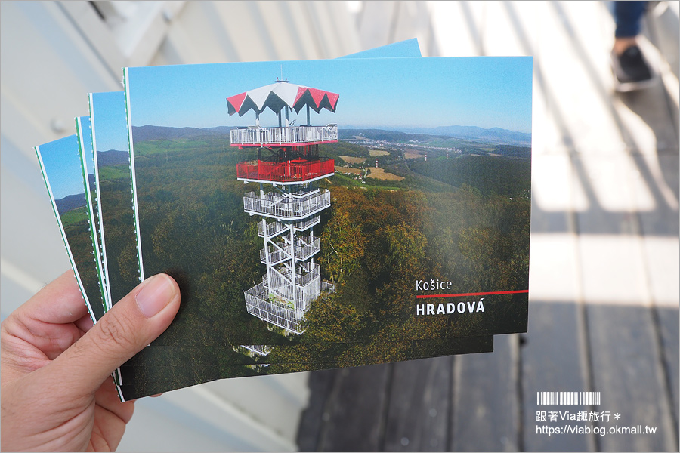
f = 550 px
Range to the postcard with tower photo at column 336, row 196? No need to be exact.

20 cm from the camera.

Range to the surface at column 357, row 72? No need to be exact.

20 cm from the camera.

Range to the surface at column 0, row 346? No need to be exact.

21 cm from the camera.

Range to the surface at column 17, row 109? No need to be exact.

22 cm from the camera.

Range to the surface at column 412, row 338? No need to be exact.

21 cm from the camera.

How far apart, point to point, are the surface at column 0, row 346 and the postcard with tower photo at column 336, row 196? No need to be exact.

~14 cm

